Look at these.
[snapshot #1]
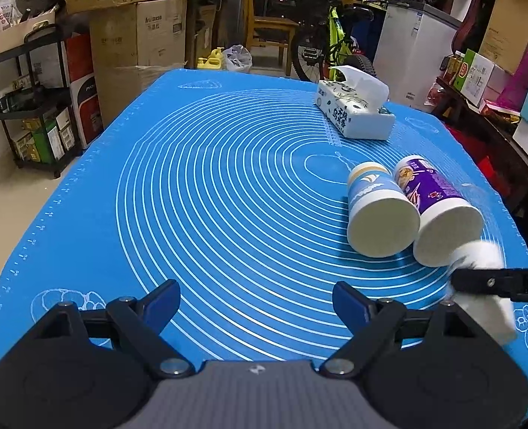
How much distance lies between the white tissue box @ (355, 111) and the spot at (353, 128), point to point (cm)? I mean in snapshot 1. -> 2.7 cm
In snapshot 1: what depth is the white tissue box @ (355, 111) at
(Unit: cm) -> 38.5 cm
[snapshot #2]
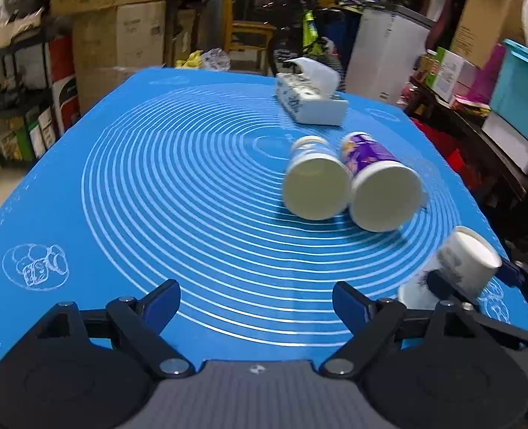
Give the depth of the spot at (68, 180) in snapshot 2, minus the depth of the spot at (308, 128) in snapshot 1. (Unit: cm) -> -15.6 cm
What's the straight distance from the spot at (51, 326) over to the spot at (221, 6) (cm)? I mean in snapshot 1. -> 201.6 cm
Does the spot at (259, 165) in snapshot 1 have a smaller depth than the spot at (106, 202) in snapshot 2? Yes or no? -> no
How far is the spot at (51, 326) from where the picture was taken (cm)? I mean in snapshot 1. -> 6.8 cm
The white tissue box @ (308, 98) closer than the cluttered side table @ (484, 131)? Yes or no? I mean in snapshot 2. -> yes
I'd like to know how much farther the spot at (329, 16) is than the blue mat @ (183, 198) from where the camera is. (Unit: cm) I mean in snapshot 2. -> 62.3 cm
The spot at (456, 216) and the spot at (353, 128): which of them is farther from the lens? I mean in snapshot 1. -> the spot at (353, 128)
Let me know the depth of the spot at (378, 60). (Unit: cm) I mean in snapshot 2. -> 136.8 cm
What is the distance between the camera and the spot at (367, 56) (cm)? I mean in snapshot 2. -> 151.0 cm
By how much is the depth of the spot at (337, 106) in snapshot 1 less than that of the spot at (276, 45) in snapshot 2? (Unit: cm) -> 117.4 cm
